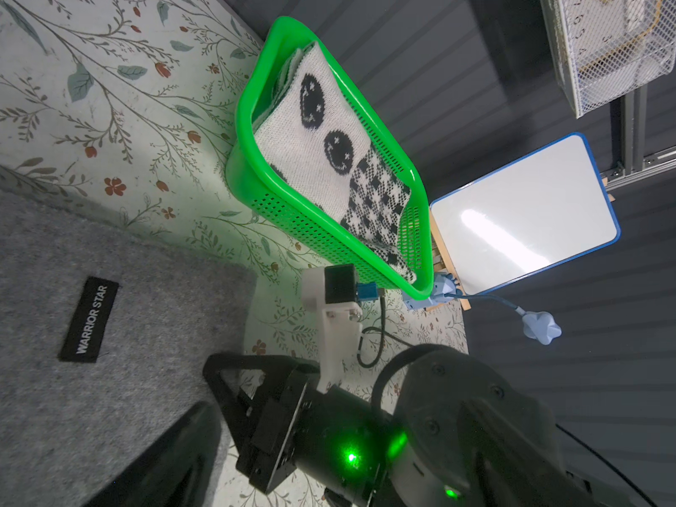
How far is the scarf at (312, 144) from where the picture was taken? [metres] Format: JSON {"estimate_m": 0.391}
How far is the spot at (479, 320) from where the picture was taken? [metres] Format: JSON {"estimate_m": 0.826}
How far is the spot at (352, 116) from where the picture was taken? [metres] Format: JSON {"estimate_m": 0.433}
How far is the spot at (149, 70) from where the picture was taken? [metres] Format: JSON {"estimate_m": 0.299}
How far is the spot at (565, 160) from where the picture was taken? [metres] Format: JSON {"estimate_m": 0.531}
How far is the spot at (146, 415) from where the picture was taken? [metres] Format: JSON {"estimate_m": 0.193}
